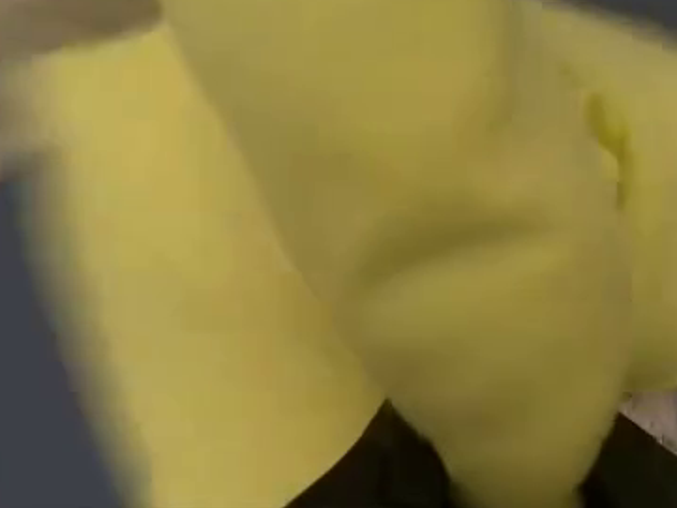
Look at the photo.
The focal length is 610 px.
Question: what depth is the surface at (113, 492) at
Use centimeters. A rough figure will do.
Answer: roughly 24 centimeters

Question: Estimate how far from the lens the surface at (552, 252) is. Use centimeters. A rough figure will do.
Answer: roughly 6 centimeters

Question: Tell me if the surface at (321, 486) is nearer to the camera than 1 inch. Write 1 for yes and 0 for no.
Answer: 0

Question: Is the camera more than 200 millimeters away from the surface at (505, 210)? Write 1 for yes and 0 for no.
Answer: 0

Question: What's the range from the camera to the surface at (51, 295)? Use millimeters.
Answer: roughly 232 millimeters

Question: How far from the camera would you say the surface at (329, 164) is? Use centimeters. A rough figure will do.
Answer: roughly 6 centimeters

